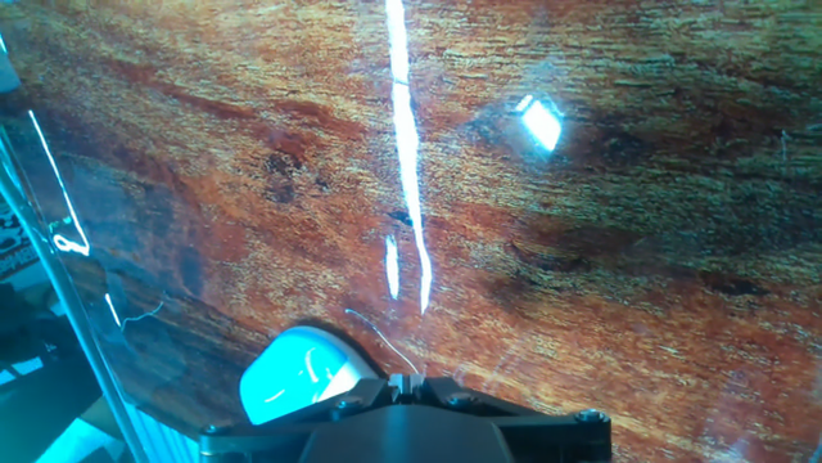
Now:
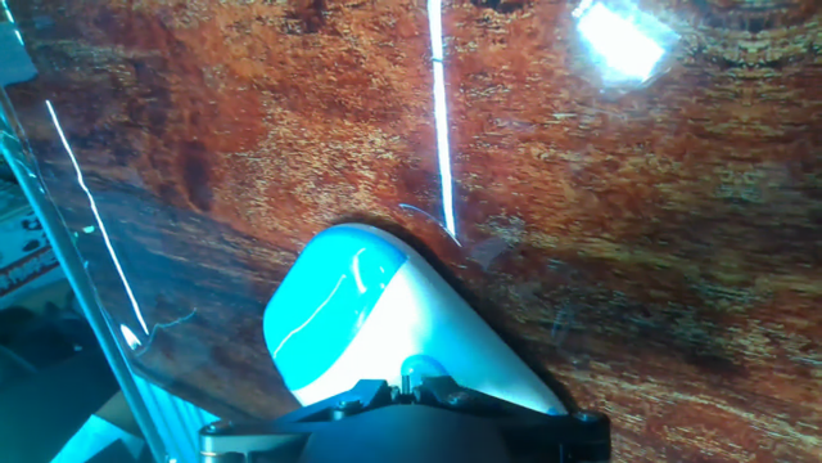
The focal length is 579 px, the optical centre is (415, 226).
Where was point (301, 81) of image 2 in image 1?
[274, 229]
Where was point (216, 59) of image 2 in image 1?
[211, 200]
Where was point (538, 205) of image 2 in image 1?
[435, 336]
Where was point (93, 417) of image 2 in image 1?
[77, 420]
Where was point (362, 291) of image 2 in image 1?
[315, 381]
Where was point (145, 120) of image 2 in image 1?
[150, 225]
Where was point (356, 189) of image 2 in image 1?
[313, 302]
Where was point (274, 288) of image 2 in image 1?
[248, 359]
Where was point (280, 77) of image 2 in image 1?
[259, 223]
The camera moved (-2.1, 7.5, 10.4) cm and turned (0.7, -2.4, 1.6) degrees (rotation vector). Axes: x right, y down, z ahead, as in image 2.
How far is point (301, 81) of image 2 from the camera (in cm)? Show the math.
Match in image 1: (274, 229)
Lens distortion: small
Without the rotation = (274, 229) rotated by (-0.7, 2.4, -1.6) degrees = (300, 240)
Shift in y = 240 - 81 = 159 px
Pixels from centre = 240 - 226 = 14 px
Depth = (focal length * move down - pixels from centre * move ahead) / shift = (579 * 7.5 - 14 * 10.4) / 159 = (4342.5 - 145.6) / 159 = 4196.9 / 159 = 26.4 cm
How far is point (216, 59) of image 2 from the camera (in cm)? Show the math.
Match in image 1: (211, 200)
Lens distortion: small
Without the rotation = (211, 200) rotated by (-0.7, 2.4, -1.6) degrees = (237, 213)
Shift in y = 213 - 59 = 154 px
Pixels from centre = 213 - 226 = -13 px
Depth = (focal length * move down - pixels from centre * move ahead) / shift = (579 * 7.5 - (-13) * 10.4) / 154 = (4342.5 - (-135.2)) / 154 = 4477.7 / 154 = 29.1 cm
